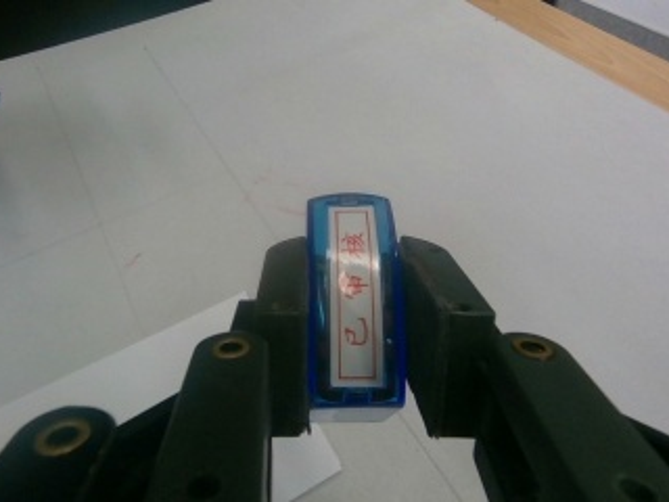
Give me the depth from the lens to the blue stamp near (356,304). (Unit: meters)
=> 0.088
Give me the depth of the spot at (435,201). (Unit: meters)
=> 0.296
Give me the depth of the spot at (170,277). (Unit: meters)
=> 0.262
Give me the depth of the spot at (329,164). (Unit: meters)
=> 0.317
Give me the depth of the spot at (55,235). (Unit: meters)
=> 0.282
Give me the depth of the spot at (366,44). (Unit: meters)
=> 0.408
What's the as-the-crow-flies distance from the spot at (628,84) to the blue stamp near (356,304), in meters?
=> 0.421
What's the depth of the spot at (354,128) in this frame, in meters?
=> 0.340
